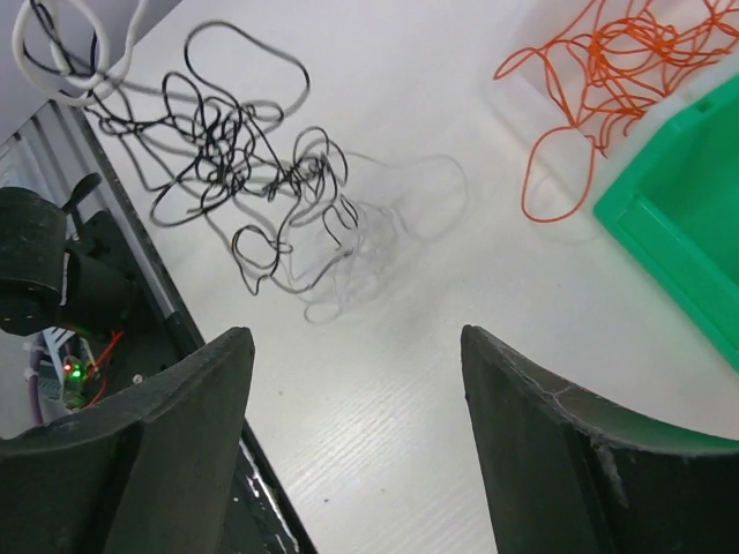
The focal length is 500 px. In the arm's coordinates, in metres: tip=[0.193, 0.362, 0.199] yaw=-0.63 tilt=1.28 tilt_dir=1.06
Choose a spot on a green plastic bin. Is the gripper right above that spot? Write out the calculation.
Green plastic bin: at (723, 207)
Spot straight below the gripper: (463, 405)
Offset right in the picture ≈ 0.162 m
Offset up in the picture ≈ 0.107 m
Picture right, in the arm's axes = (cos(yaw), sin(yaw)) = (cos(-0.63), sin(-0.63)) = (0.808, -0.589)
Picture up, in the arm's axes = (-sin(yaw), cos(yaw)) = (0.589, 0.808)
Move = offset right * picture right + offset up * picture up = 0.162 * (0.808, -0.589) + 0.107 * (0.589, 0.808) = (0.194, -0.009) m
Goal = tip + move = (0.193, 0.362) + (0.194, -0.009) = (0.387, 0.353) m
Distance to move = sqrt(0.194^2 + (-0.009)^2) = 0.194 m
Lined up (within 0.02 m)? 0.194 >= 0.02, so no
